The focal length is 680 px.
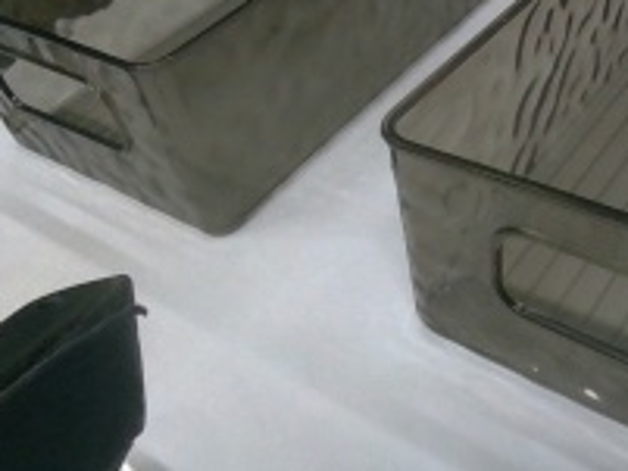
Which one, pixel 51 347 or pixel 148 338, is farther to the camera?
pixel 148 338

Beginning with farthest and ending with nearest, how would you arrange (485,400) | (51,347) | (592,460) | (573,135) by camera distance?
(573,135), (485,400), (592,460), (51,347)

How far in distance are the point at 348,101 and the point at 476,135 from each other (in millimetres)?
101

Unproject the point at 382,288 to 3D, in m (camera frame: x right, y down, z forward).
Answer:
(0.025, 0.019, 0.236)

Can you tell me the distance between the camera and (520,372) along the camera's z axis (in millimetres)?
196

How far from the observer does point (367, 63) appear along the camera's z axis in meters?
0.301

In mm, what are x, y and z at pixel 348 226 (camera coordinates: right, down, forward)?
(14, -3, 262)

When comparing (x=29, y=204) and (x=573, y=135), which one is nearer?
(x=573, y=135)

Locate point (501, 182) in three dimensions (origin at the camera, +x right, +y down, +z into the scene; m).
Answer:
(0.042, -0.012, 0.149)

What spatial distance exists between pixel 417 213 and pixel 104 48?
0.843ft

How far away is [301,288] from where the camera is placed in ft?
0.801

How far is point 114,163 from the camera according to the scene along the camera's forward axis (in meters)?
0.286

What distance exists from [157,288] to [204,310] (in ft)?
0.078

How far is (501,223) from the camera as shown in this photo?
6.21 inches

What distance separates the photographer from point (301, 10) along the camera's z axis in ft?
0.847

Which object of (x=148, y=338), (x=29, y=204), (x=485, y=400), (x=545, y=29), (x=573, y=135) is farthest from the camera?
(x=29, y=204)

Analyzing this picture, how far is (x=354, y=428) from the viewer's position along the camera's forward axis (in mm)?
199

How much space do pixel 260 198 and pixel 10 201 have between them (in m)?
0.119

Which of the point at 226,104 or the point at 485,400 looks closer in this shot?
the point at 485,400

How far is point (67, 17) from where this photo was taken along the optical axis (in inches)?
14.03

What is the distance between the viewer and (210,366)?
0.748ft

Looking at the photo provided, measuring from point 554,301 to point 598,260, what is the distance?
7.0 cm
